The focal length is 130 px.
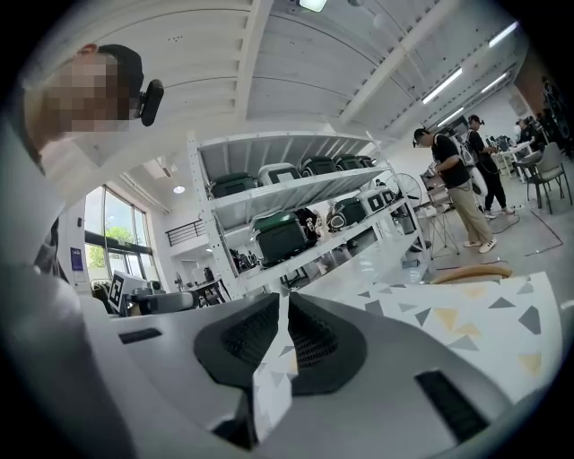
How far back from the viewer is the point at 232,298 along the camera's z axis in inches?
21.25

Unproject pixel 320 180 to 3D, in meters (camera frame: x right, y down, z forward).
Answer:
(0.227, -0.314, 0.876)

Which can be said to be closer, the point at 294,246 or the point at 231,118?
the point at 294,246

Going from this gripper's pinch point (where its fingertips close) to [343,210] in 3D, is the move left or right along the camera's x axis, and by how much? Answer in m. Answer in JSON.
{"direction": "right", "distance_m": 0.490}

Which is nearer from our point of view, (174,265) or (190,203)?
(174,265)

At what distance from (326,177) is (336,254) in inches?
133.70

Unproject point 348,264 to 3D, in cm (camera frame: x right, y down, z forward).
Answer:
(67.9, 42.4, 139.6)

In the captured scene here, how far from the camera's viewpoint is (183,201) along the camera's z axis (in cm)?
598.3

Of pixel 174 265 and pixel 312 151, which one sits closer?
pixel 312 151

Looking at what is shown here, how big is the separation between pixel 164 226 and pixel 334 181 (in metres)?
8.099

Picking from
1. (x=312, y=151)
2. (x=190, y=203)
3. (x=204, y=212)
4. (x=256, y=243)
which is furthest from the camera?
(x=190, y=203)

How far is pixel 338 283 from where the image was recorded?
1.042 m

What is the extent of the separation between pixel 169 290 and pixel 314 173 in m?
6.620

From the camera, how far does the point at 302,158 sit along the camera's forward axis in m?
1.362

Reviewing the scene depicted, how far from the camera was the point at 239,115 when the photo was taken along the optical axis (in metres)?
1.349

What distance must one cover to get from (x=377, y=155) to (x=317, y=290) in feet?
17.592

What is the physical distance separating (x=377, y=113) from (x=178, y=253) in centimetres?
915.5

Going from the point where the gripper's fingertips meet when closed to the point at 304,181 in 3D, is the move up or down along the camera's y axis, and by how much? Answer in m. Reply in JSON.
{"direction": "up", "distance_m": 0.340}

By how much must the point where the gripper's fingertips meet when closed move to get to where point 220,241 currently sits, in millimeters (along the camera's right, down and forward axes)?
(-303, 16, 480)

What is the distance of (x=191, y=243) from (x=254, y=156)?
22.302ft

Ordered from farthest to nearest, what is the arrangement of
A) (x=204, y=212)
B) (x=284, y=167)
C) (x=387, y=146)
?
(x=387, y=146)
(x=284, y=167)
(x=204, y=212)

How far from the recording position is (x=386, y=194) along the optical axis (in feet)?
4.499

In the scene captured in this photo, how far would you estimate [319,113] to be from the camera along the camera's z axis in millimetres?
1976

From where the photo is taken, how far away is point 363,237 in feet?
13.911

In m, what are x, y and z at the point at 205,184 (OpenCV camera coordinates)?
(-0.765, -0.401, 1.129)

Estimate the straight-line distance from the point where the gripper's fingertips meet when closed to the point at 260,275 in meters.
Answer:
0.551

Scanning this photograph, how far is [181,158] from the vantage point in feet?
12.511
